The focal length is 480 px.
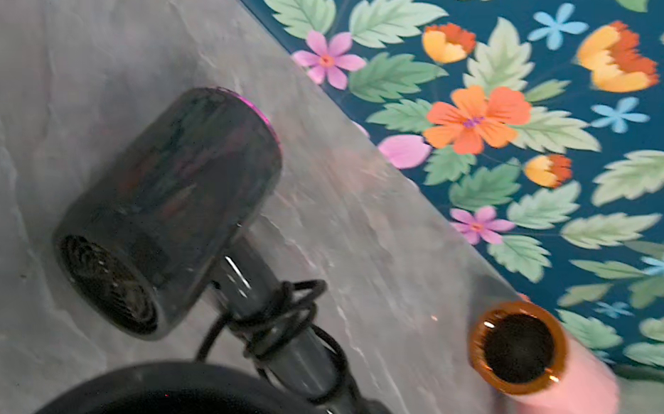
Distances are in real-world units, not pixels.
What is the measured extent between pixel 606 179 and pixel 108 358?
17.58 inches

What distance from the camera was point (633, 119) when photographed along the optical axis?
0.46 m

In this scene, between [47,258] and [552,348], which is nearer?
[47,258]

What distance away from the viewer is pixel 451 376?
47.5cm

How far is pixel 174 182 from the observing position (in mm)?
210

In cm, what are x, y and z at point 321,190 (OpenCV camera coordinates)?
(-1.2, -1.3, 40.2)

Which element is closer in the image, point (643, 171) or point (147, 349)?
point (147, 349)

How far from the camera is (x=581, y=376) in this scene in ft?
1.59

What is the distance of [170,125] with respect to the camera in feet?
0.76

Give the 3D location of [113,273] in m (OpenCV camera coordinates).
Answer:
(-0.095, 0.029, 0.196)

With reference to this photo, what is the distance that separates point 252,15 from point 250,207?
21.4cm

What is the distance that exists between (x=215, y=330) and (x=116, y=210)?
0.12 m

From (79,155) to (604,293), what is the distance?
56.7 centimetres

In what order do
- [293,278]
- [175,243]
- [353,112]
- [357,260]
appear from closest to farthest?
[175,243] < [293,278] < [357,260] < [353,112]

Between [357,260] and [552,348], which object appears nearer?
[357,260]

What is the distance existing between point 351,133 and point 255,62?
12.1 cm

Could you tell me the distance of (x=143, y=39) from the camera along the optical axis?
0.29m

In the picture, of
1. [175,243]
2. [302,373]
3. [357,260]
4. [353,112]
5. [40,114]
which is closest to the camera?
[175,243]

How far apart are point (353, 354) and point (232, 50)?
0.760 feet

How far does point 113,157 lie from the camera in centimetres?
25.6

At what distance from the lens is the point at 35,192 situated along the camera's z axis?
0.21 metres

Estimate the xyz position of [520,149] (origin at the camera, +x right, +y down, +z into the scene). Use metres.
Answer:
(0.155, -0.051, 0.490)

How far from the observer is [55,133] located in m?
0.23
